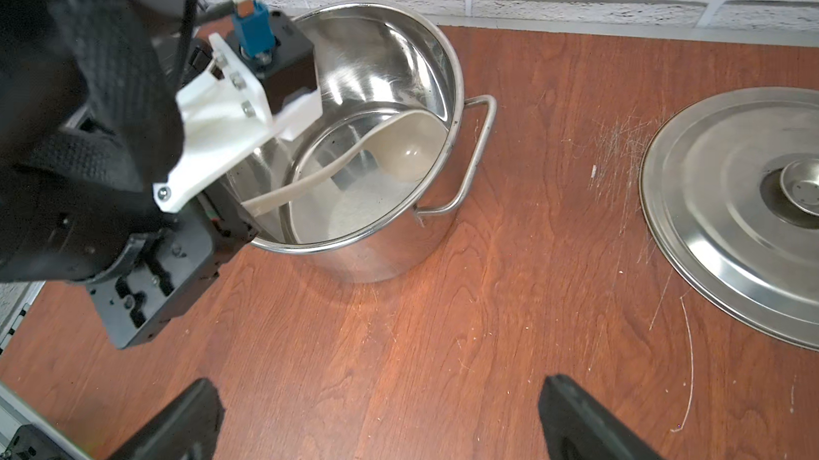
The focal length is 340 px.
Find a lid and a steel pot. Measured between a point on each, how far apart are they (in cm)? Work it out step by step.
Lid: at (762, 171), depth ≈ 34.4 cm
Steel pot: at (377, 239), depth ≈ 27.4 cm
Gap across the image ≈ 39.6 cm
Depth gap = 34.4 − 27.4 = 7.0 cm
Straight-line distance = √(gap across the image² + depth gap²) = √(39.6² + 7.0²) = 40.2 cm
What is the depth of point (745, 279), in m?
0.320
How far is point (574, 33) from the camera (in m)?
0.495
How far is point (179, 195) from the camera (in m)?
0.150
